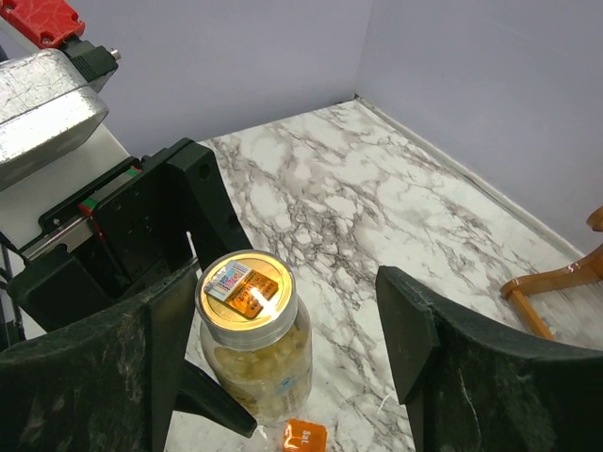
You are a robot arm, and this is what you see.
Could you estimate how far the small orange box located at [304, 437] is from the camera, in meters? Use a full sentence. In camera coordinates, the small orange box located at [304, 437] has a depth of 0.348 meters.
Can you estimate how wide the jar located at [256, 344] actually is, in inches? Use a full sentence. From the image, the width of the jar located at [256, 344] is estimated at 1.8 inches.
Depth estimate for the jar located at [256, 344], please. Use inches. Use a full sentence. From the viewpoint of this photo, the jar located at [256, 344] is 5.5 inches away.
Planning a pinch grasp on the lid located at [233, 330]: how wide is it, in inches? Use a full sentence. The span of the lid located at [233, 330] from edge to edge is 1.5 inches.
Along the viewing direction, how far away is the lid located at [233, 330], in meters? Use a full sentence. The depth of the lid located at [233, 330] is 0.133 meters.
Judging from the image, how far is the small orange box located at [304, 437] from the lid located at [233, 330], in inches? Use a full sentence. The distance from the small orange box located at [304, 437] to the lid located at [233, 330] is 10.7 inches.
